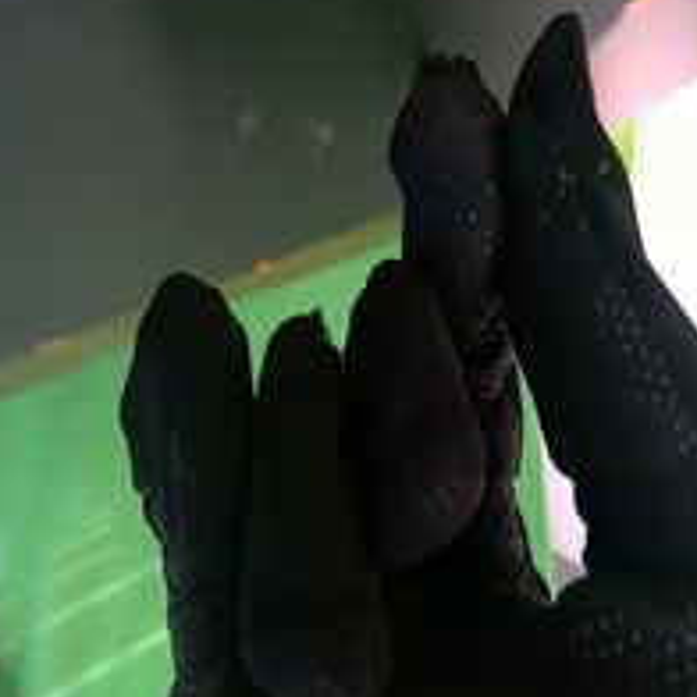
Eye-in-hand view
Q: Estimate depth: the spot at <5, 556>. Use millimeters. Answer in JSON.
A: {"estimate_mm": 1107}
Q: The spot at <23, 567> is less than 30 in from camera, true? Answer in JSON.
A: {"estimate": false}
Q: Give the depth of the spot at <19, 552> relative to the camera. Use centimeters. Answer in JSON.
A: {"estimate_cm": 111.6}
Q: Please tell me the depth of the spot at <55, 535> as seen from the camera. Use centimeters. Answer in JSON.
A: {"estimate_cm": 113.9}
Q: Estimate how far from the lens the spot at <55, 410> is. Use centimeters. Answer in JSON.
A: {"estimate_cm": 114.0}
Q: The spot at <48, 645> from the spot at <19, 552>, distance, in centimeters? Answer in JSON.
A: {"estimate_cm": 16.0}
